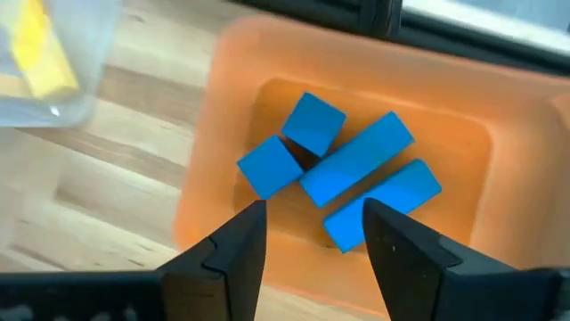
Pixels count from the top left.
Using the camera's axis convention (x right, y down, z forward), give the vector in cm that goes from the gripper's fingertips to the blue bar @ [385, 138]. [5.2, -3.4, 8.2]
